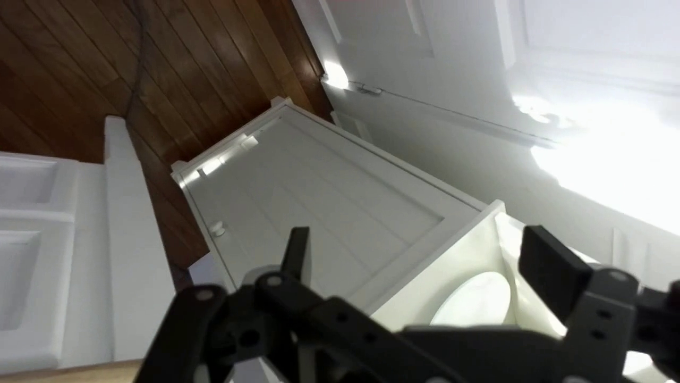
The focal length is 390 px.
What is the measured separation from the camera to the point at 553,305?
0.136m

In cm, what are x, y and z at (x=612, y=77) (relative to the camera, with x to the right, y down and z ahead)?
(33.3, -14.3, 48.2)

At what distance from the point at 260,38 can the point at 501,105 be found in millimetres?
775

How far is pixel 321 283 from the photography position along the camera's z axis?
0.564 metres

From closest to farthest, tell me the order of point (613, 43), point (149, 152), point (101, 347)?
point (101, 347)
point (613, 43)
point (149, 152)

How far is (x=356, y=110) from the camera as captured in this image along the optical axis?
46.51 inches

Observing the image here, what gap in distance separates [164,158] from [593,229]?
108.8cm

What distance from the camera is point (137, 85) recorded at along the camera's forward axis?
1.042 m

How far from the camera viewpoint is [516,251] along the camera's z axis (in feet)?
1.762

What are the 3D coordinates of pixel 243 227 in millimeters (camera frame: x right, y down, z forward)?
(-189, 65, 741)

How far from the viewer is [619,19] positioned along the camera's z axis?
438mm

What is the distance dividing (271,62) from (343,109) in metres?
0.266

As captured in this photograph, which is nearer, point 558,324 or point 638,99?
point 638,99

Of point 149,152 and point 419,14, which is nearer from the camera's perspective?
point 419,14

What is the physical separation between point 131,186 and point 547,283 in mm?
611

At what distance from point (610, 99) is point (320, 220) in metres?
0.449

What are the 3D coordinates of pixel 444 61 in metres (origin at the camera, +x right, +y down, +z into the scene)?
(0.188, -0.244, 0.721)

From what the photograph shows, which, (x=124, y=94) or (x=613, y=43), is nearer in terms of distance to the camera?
(x=613, y=43)

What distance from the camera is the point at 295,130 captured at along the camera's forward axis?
0.978 metres

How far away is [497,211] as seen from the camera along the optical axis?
1.744 ft

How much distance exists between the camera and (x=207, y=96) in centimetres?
114.8

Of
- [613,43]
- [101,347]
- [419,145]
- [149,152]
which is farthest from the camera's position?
[149,152]

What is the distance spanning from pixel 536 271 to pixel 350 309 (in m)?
0.089
